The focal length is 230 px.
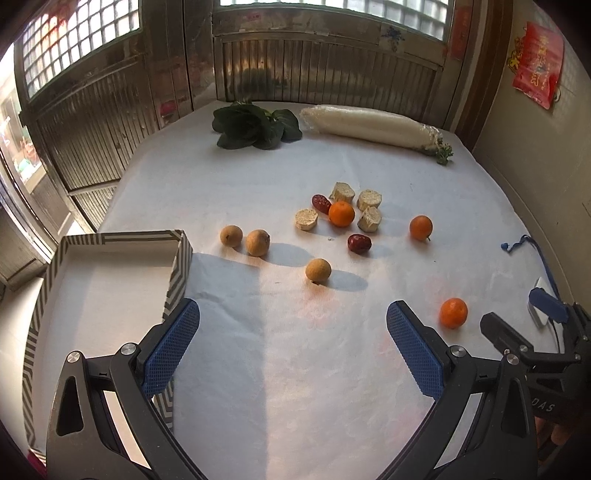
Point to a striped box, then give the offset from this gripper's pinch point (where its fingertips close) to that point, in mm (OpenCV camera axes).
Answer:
(110, 266), offset (-232, -3, 91)

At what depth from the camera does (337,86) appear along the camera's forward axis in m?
0.513

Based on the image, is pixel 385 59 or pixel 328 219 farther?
pixel 385 59

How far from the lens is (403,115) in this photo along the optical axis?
570 millimetres

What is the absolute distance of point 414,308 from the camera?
21.3 centimetres

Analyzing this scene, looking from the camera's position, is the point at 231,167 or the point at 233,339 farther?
the point at 231,167

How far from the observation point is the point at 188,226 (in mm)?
269

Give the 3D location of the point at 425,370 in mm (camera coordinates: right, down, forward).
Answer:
(50, 49, 65)

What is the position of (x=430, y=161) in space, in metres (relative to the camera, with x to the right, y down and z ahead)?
(0.298, -0.174, 0.407)

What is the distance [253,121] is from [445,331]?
17.56 inches

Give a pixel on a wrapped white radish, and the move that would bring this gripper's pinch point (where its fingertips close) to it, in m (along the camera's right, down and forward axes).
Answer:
(373, 127), offset (0.161, -0.262, 0.265)

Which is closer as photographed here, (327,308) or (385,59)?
(327,308)

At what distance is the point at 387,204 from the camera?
12.24 inches

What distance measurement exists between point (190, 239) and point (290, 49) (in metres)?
0.523

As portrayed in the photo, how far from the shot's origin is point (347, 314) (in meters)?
0.210

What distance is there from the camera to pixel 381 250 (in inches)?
10.18

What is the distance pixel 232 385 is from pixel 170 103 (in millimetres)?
682

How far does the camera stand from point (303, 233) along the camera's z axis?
27.0cm

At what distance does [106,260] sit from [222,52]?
535mm
